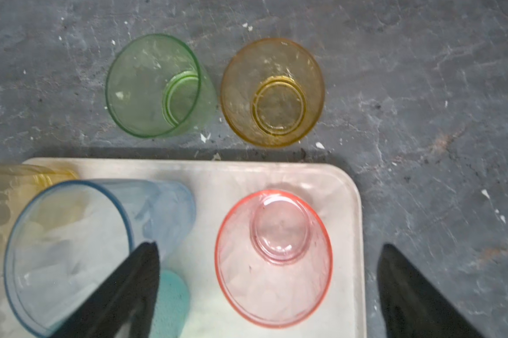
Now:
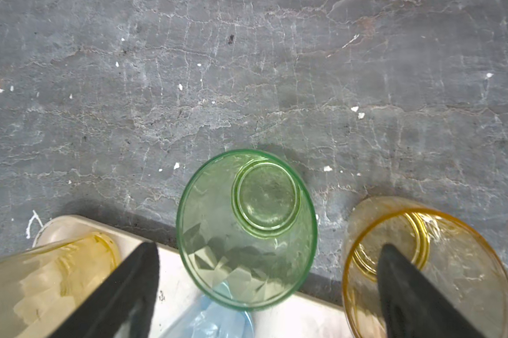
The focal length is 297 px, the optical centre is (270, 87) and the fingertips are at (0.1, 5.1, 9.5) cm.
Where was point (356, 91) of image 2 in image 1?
[243, 13]
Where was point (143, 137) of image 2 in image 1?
[89, 86]
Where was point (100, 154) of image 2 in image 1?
[55, 109]
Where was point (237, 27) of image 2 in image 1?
out of view
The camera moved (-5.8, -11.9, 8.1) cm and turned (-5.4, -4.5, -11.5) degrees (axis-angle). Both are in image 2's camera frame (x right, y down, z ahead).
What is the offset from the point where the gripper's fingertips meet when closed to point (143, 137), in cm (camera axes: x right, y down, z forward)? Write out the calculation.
Same point in image 1: (89, 86)
Lens distortion: small
Without the rotation = (89, 86) rotated by (5.4, 4.5, 11.5) degrees = (124, 26)
Disparity in y = 26 - 137 = -111 px
Pixels from centre = 26 - 87 = -61 px
Depth = (focal length * move down - pixels from centre * move ahead) / disparity = (297 * (-11.9) - (-61) * 8.1) / (-111) = (-3534.3 - (-494.1)) / (-111) = -3040.2 / (-111) = 27.4 cm
Right of the camera: about -11.7 cm
Down from the camera: about 4.2 cm
Offset = (right, down, depth) - fingertips = (-11.7, 4.2, 27.4) - (0.1, 5.1, 9.5) = (-11.8, -0.9, 17.9) cm
Would closing now pinch that exact spot? no
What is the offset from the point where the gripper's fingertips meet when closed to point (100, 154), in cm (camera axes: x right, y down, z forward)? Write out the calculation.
Same point in image 1: (55, 109)
Lens distortion: small
Without the rotation = (55, 109) rotated by (5.4, 4.5, 11.5) degrees = (90, 42)
Disparity in y = 42 - 154 = -112 px
Pixels from centre = 42 - 87 = -45 px
Depth = (focal length * move down - pixels from centre * move ahead) / disparity = (297 * (-11.9) - (-45) * 8.1) / (-112) = (-3534.3 - (-364.5)) / (-112) = -3169.8 / (-112) = 28.3 cm
Right of the camera: about -16.2 cm
Down from the camera: about 5.9 cm
Offset = (right, down, depth) - fingertips = (-16.2, 5.9, 28.3) - (0.1, 5.1, 9.5) = (-16.3, 0.8, 18.8) cm
Would closing now pinch that exact spot? no
